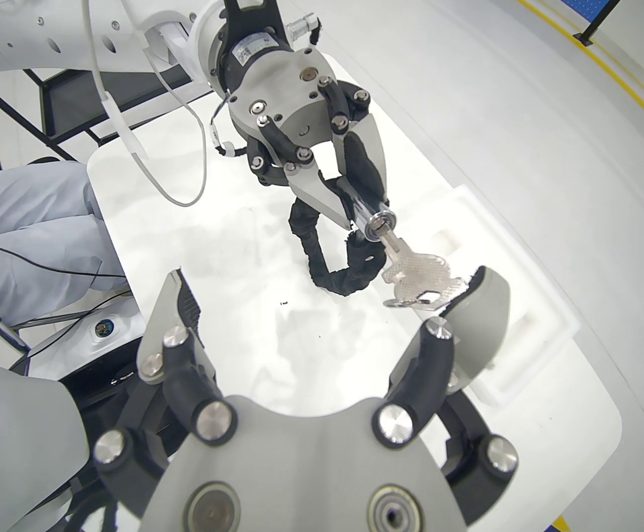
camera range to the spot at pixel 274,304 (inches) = 15.7
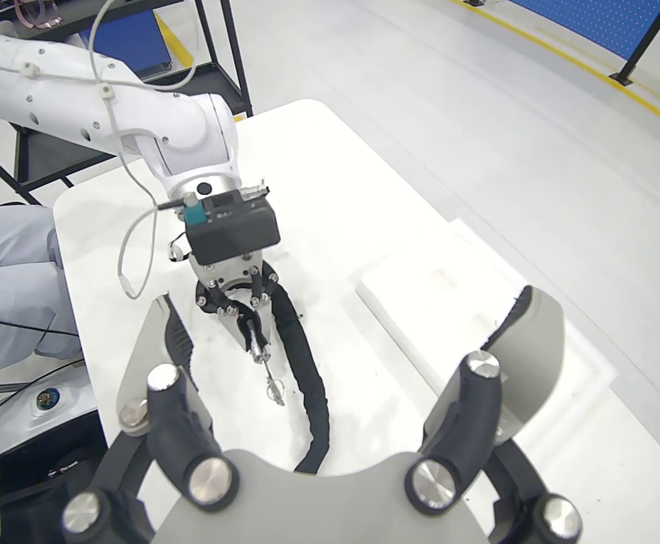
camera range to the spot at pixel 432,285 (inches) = 16.8
